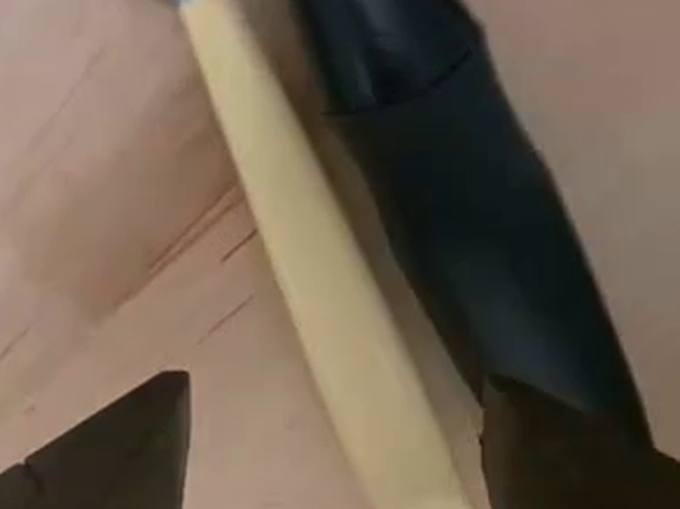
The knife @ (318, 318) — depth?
147 mm.
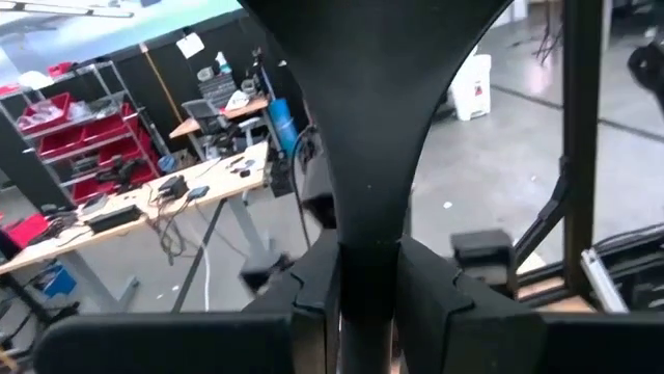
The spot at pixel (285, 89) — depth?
4453 mm.
